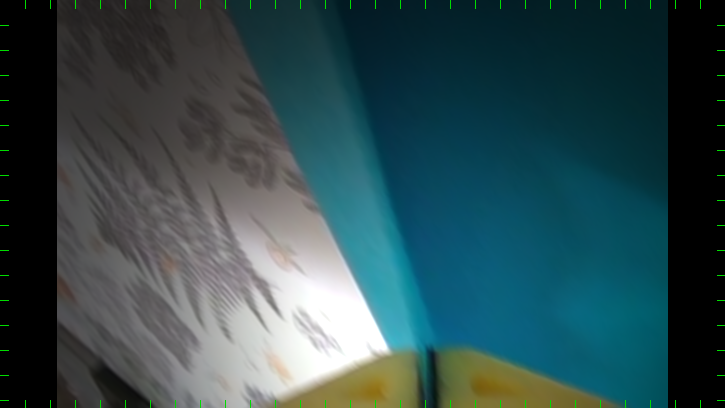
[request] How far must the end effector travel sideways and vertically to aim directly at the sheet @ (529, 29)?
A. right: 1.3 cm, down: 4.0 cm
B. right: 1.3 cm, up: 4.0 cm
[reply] B. right: 1.3 cm, up: 4.0 cm
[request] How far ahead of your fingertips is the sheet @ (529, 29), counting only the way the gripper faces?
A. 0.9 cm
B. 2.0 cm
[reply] B. 2.0 cm
